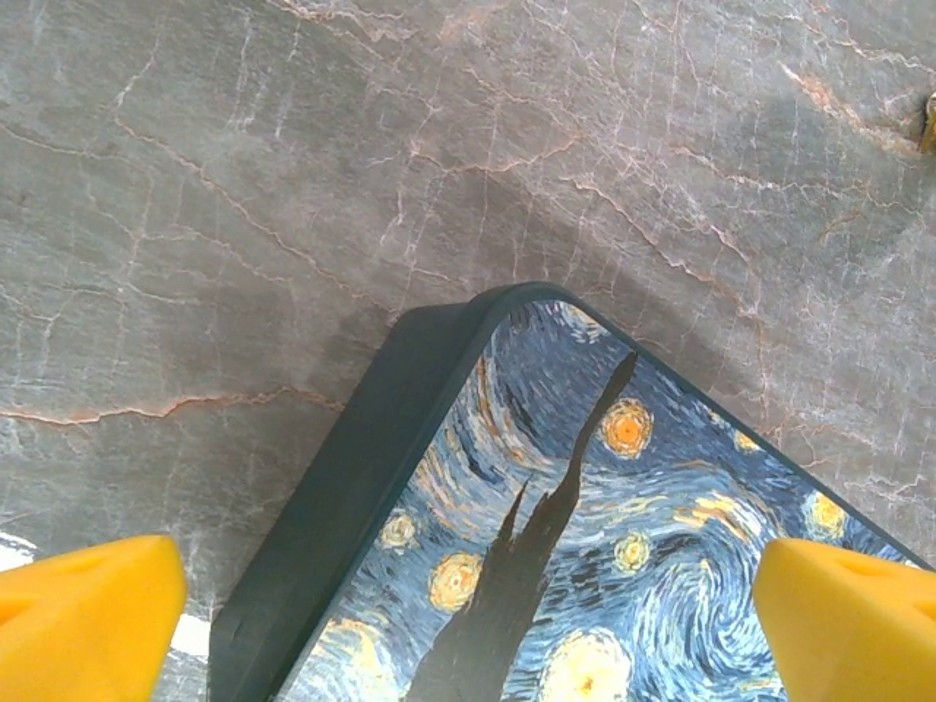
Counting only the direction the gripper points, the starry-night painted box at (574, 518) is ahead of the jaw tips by 2.3 cm.
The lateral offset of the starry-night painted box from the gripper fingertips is 2.2 cm to the right.
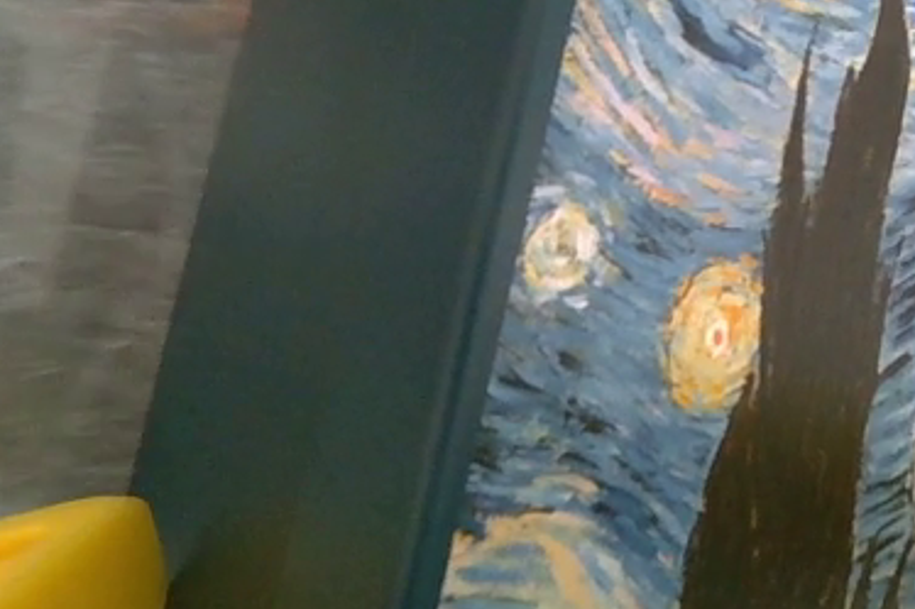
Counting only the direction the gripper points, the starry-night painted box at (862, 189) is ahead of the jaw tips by 0.7 cm.
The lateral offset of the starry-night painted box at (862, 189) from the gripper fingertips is 2.2 cm to the right.
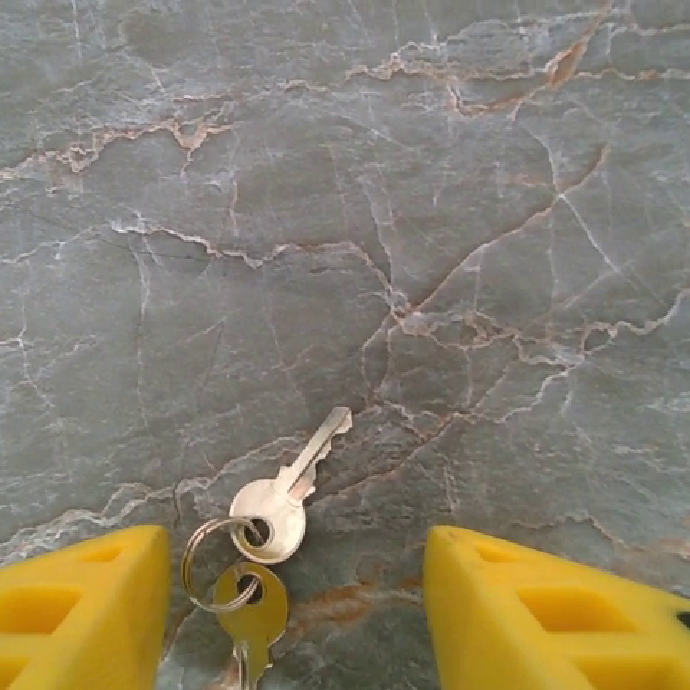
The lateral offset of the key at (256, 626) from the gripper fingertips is 0.7 cm to the left.
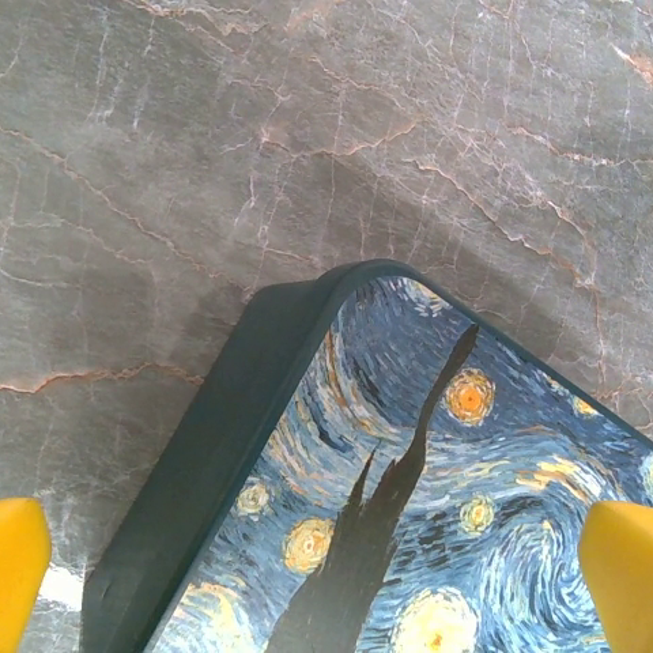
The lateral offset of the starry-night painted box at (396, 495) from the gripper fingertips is 1.8 cm to the right.
